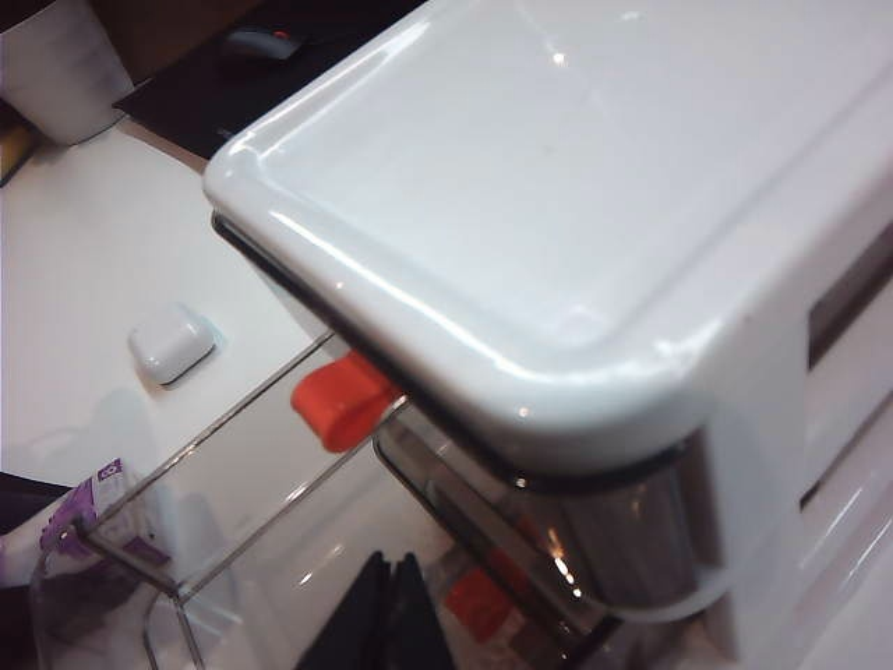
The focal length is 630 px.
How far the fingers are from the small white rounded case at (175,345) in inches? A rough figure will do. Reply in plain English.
About 12 in from the small white rounded case.
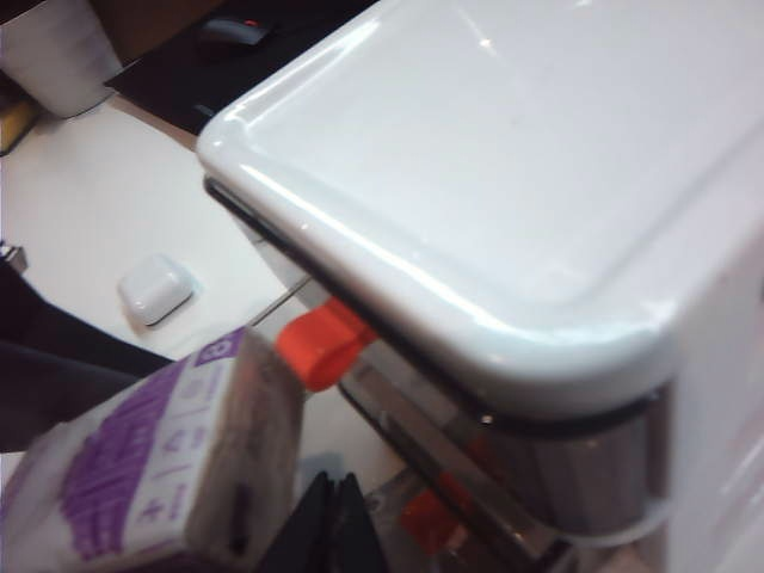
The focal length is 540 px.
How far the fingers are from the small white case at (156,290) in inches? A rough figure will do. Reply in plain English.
About 12 in from the small white case.
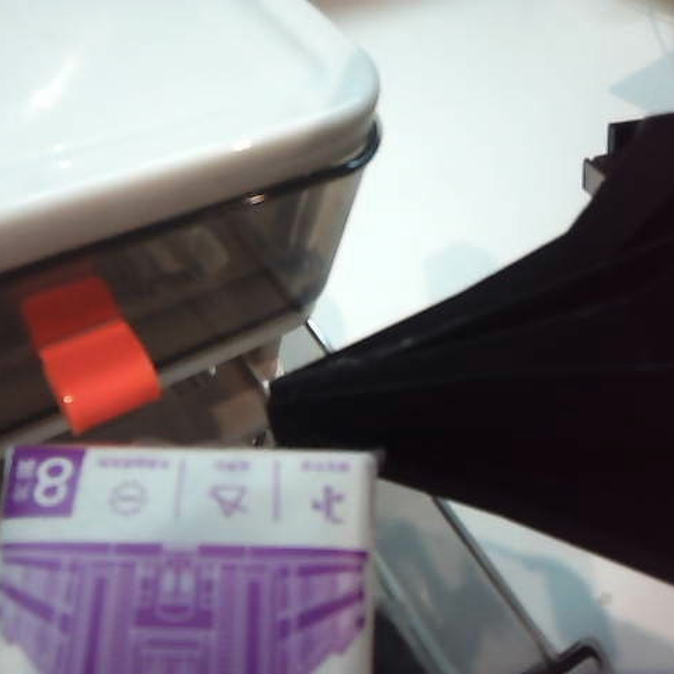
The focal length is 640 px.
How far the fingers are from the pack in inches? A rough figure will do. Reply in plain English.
About 1 in from the pack.
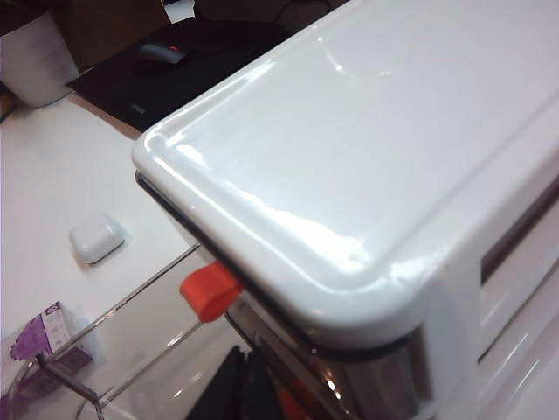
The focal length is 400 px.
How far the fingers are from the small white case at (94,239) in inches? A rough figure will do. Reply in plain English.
About 13 in from the small white case.
